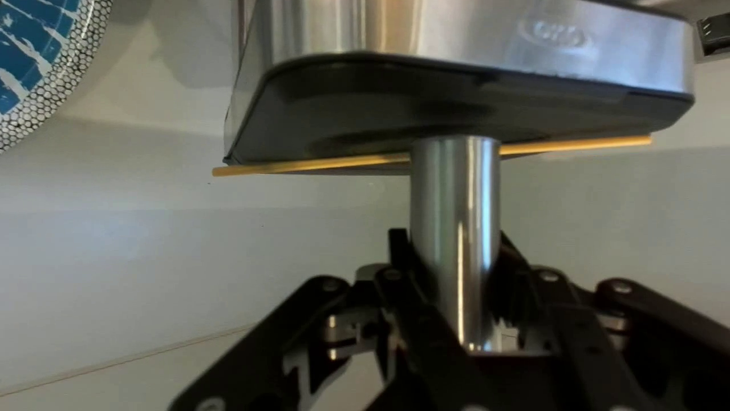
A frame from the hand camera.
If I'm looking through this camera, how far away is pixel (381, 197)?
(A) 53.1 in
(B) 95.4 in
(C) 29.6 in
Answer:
(C)
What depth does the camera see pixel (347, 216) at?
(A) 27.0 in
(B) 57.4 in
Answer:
(A)
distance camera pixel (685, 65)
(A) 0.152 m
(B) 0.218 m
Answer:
(A)
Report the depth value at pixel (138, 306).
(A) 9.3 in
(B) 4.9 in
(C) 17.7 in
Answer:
(C)
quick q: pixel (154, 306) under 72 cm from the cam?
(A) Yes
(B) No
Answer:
(A)
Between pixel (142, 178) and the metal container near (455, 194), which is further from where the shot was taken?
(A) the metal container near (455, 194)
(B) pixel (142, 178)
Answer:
(B)
